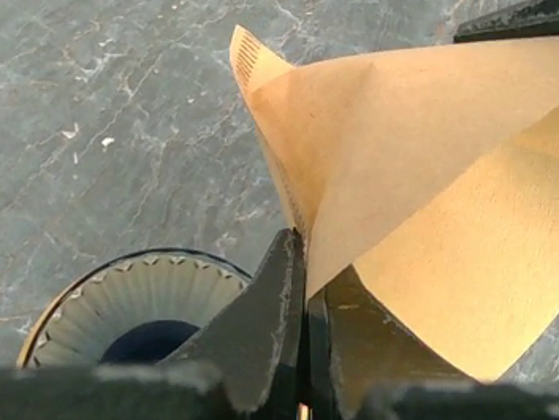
estimated depth of pixel 35,257 (m): 0.436
pixel 16,203 depth (from camera) (m): 0.443
pixel 97,171 vs pixel 336,2 closest: pixel 97,171
measured depth of pixel 5,21 (m): 0.478
pixel 558,354 depth (from camera) (m): 0.474
camera-to-pixel 78,251 distance (m): 0.440
measured distance pixel 78,251 to pixel 35,257 (m): 0.026
